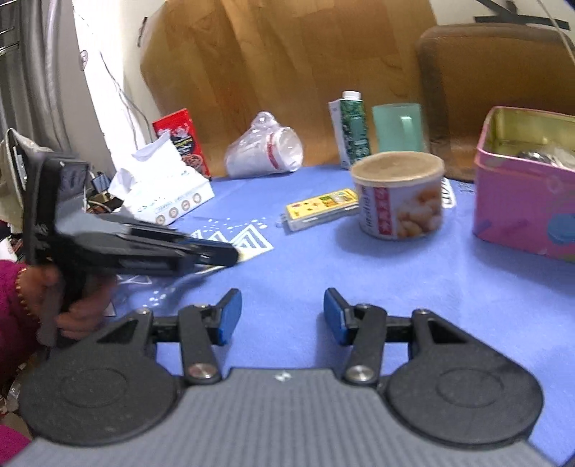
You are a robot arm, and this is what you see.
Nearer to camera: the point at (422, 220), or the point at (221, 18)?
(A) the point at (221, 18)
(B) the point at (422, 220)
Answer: (B) the point at (422, 220)
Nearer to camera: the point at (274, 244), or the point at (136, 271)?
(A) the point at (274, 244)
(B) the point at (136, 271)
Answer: (B) the point at (136, 271)
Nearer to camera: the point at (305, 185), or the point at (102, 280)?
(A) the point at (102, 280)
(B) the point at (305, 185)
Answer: (A) the point at (102, 280)
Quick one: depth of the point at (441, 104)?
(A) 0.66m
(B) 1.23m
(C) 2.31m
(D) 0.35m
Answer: (D) 0.35m
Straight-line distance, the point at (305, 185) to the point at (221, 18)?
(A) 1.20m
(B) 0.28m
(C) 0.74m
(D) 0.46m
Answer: (D) 0.46m
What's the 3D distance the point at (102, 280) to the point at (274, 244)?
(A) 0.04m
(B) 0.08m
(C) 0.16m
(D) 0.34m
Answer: (C) 0.16m
